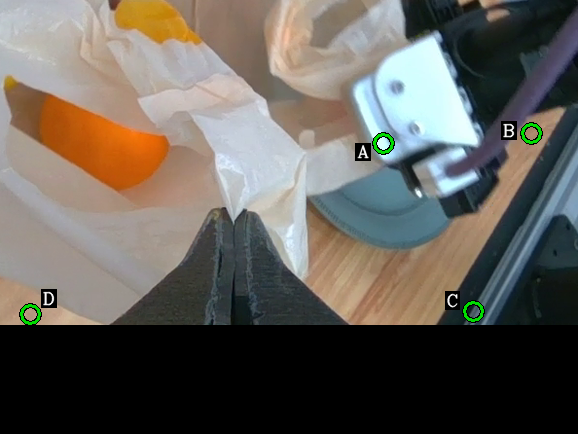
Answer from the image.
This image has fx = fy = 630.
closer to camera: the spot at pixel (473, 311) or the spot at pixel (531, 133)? The spot at pixel (473, 311)
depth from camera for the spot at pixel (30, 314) 34.9 cm
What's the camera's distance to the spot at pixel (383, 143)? 27.6 cm
